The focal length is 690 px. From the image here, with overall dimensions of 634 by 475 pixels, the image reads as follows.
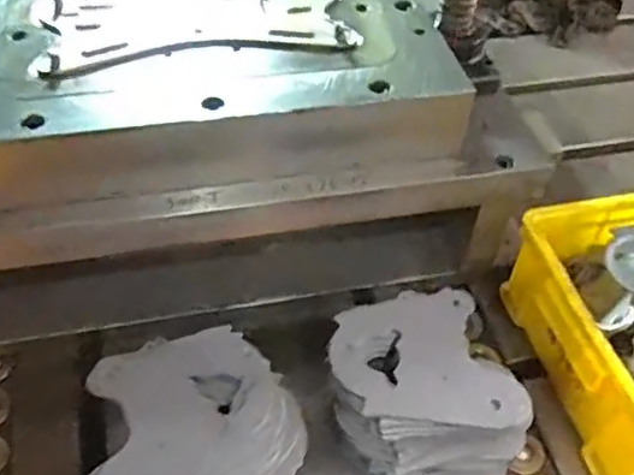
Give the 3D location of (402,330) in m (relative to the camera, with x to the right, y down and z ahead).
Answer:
(0.075, 0.081, 0.610)

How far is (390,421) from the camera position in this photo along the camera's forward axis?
565 millimetres

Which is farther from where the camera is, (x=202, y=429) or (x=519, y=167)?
(x=519, y=167)

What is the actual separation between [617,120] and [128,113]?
31.83 inches

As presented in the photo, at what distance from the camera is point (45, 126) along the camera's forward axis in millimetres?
562

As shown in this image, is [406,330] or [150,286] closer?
[406,330]

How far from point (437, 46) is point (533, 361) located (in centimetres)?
34.6

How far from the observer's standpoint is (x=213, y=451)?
0.533 meters

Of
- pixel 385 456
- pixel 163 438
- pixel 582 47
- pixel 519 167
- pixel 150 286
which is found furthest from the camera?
pixel 582 47

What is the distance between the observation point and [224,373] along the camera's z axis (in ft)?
1.870

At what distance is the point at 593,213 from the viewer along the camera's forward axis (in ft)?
2.426

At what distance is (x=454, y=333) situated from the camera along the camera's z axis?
1.971 ft

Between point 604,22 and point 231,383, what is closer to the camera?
point 231,383

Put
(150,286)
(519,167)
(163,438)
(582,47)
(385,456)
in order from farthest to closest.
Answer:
(582,47)
(150,286)
(519,167)
(385,456)
(163,438)

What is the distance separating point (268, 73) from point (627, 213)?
1.353 ft

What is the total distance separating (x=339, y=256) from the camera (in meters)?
0.800

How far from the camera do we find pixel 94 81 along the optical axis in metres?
0.598

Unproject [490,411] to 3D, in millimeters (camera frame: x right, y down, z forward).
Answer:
(141, 142, 570)

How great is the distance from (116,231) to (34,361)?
216 millimetres

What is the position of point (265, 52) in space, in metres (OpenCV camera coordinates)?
(-0.050, -0.177, 0.648)

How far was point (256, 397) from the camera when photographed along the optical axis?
55.3 centimetres

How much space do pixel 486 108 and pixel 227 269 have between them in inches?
13.33

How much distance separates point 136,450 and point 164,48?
364 mm
